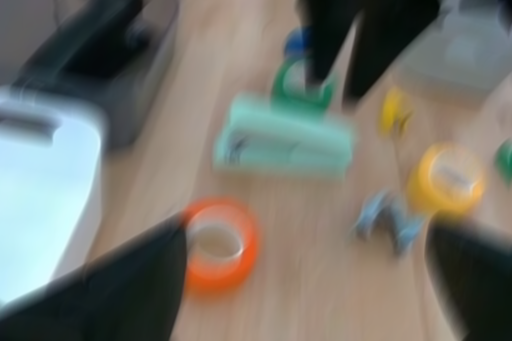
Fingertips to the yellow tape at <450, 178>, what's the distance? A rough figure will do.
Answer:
Something like 308 mm.
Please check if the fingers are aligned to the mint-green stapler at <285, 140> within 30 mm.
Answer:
no
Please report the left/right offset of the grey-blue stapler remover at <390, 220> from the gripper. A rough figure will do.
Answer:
Looks like 87 mm right.
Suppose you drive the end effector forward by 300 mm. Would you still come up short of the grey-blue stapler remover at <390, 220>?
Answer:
no
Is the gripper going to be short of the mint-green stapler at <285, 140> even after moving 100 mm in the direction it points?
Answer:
yes
